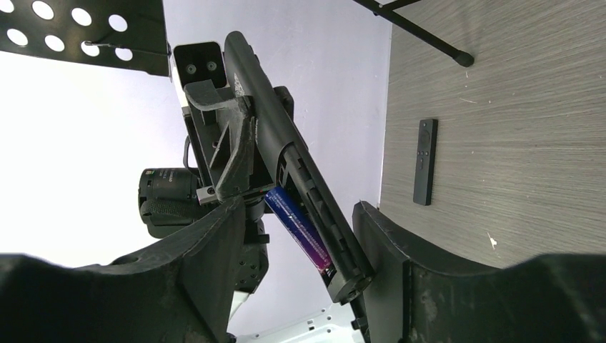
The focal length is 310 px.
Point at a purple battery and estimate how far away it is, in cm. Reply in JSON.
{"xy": [297, 224], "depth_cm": 13.1}
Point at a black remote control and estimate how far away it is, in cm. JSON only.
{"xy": [428, 125], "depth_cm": 53.2}
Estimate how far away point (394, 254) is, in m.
0.084
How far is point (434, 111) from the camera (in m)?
0.532
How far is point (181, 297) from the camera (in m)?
0.073
